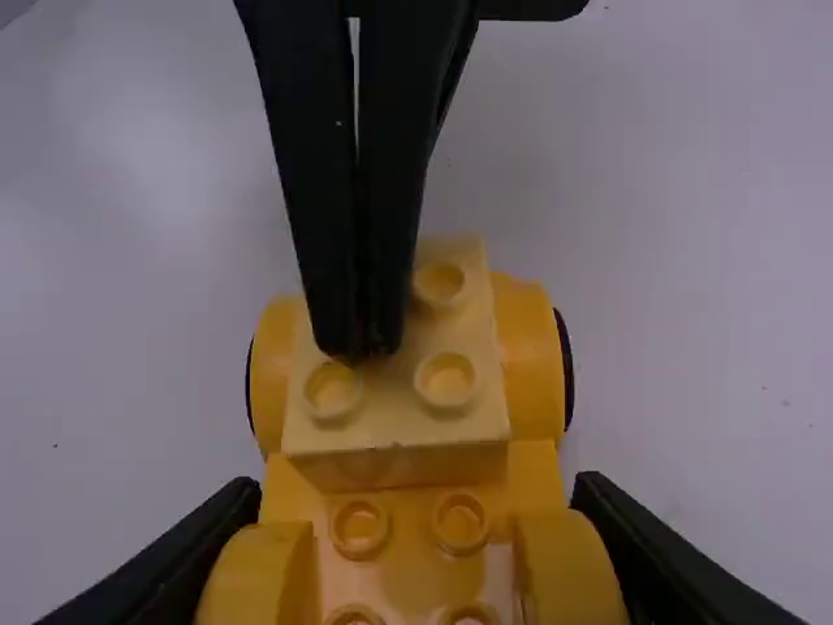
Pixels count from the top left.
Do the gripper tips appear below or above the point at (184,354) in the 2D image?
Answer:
The gripper tips appear below the point at (184,354) in the 2D image.
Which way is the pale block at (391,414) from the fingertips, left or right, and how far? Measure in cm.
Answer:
Centering the tool tip on the pale block at (391,414) calls for a sideways translation of 0.5 cm to the left.
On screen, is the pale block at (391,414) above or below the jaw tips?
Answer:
The pale block at (391,414) appears above the jaw tips in the picture.
